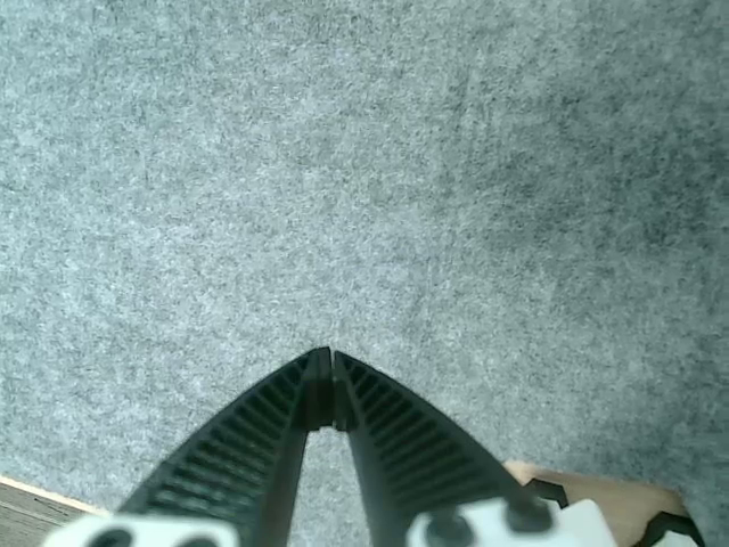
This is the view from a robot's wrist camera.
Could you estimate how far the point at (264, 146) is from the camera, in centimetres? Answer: 23.4
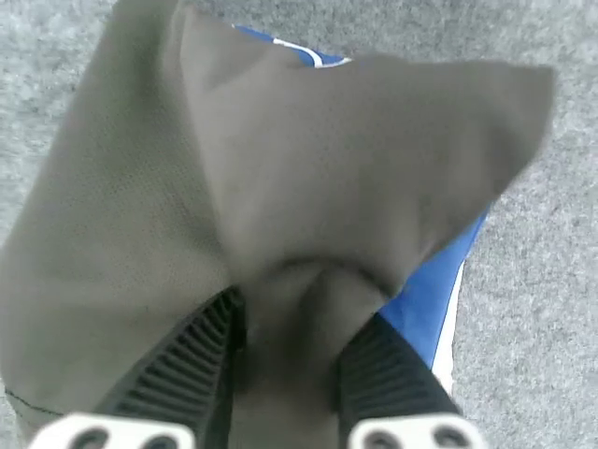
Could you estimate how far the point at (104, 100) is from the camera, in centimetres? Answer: 11.8
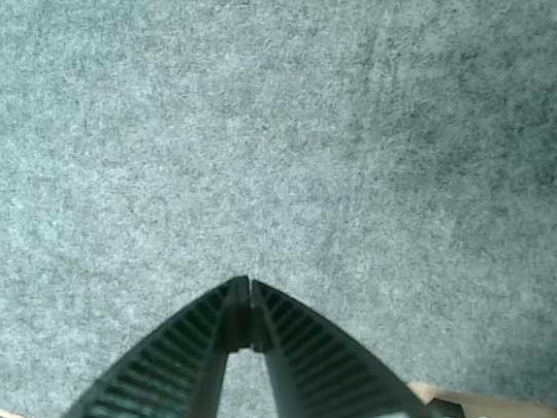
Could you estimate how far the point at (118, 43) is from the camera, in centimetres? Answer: 23.9
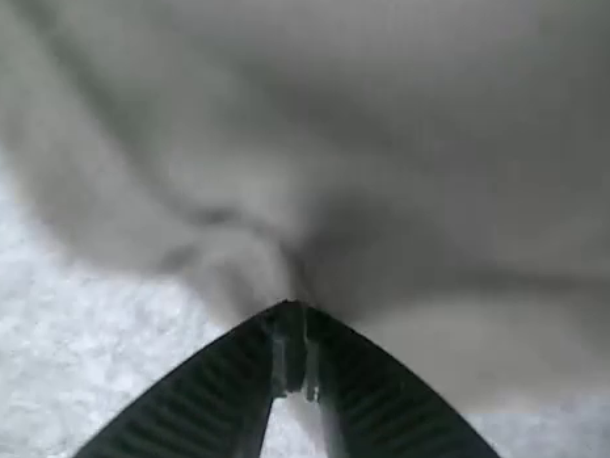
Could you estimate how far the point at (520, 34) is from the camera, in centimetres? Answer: 11.1
